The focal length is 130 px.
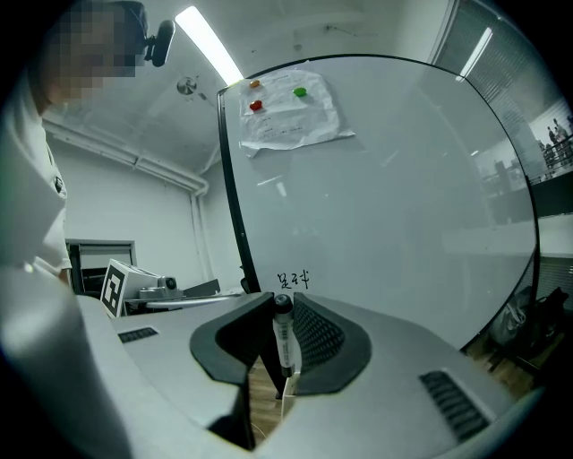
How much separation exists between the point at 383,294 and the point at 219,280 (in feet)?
8.90

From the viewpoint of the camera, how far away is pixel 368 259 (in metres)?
0.18

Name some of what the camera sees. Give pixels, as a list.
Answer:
- marker (284, 345)

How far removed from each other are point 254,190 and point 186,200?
110.18 inches

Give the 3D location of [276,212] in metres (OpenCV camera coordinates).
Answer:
(-0.016, -0.023, 0.216)

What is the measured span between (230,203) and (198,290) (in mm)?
2217

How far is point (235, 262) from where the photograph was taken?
2.28 m

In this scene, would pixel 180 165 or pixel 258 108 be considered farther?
pixel 180 165

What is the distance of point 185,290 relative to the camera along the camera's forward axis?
5.117 ft

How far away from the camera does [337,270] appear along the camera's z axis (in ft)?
0.62

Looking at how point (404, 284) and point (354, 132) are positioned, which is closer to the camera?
point (404, 284)

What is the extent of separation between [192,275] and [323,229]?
249.4 centimetres

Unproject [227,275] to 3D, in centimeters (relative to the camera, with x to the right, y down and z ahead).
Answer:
(-106.2, 88.8, 228.4)

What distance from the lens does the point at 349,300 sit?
18.2 centimetres

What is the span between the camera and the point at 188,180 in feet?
6.88

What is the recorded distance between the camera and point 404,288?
0.17 m

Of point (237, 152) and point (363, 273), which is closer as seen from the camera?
point (363, 273)

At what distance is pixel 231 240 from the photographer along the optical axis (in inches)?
91.80
